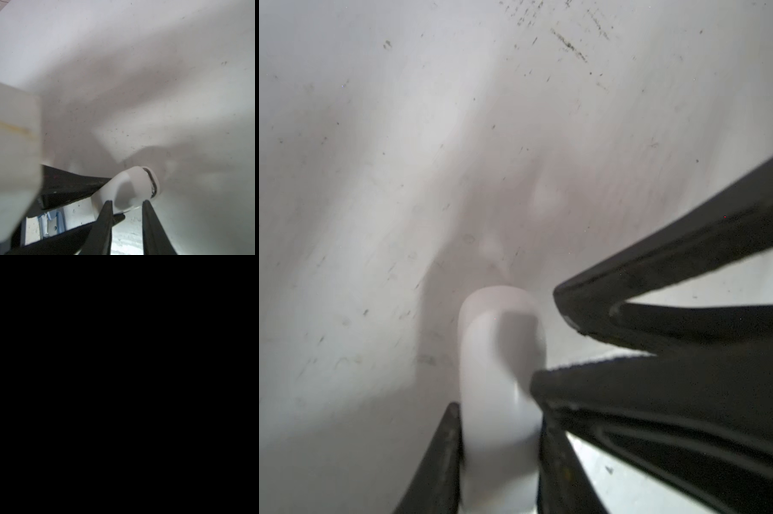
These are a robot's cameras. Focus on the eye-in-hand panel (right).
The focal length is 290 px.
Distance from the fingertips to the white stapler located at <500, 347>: 3.4 cm.
